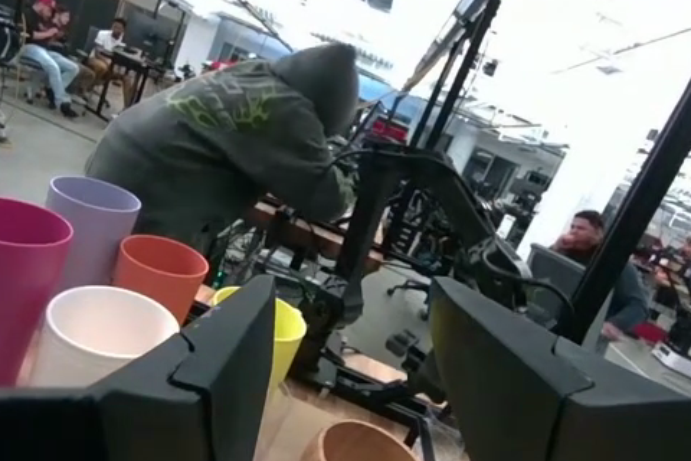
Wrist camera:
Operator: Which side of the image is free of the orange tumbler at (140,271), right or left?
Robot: Right.
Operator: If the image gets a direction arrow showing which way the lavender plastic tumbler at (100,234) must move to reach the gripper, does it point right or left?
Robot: Right.
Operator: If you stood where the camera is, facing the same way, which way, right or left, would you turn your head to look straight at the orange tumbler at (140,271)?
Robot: Left.
